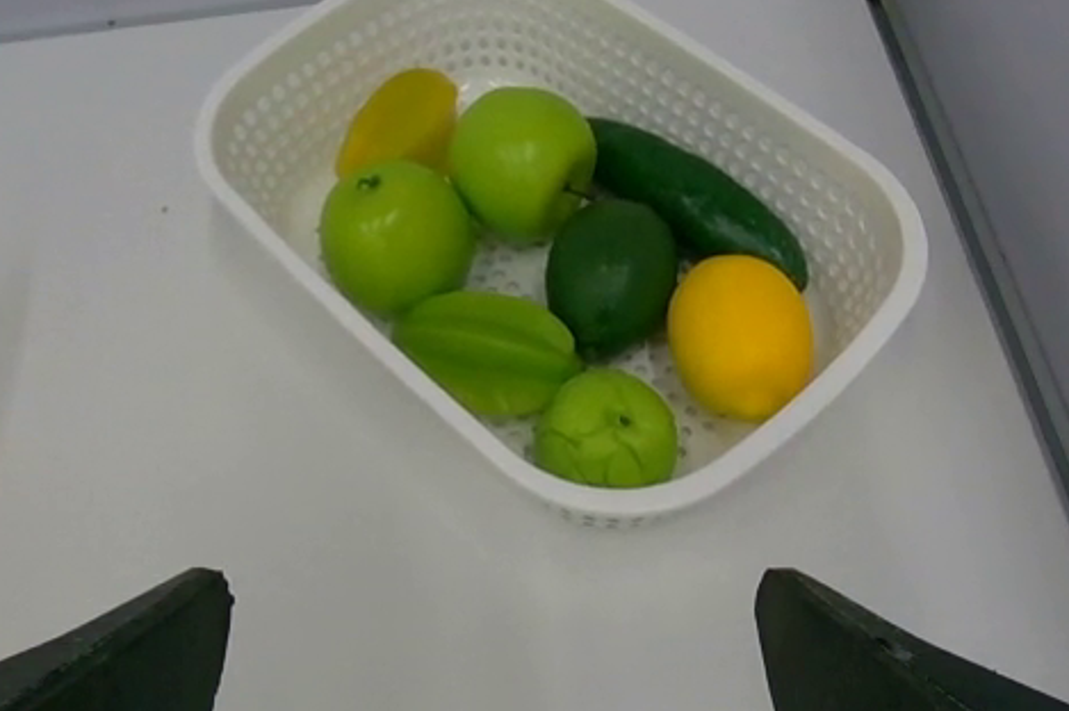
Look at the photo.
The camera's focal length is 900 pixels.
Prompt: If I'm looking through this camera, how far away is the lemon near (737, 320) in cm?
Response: 41.6 cm, roughly.

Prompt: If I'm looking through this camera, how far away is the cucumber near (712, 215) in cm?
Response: 46.5 cm, roughly.

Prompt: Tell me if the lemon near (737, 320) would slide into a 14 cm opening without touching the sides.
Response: Yes

